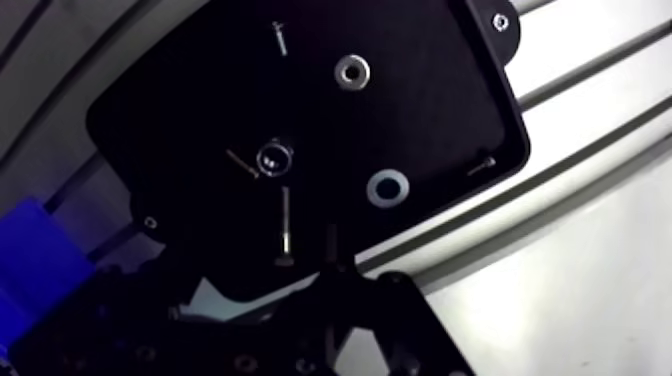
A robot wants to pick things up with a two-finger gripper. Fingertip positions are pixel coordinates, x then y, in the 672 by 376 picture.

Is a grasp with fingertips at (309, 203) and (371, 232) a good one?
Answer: No

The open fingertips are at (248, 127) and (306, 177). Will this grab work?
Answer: Yes

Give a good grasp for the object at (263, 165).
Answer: [[243, 137], [311, 168]]

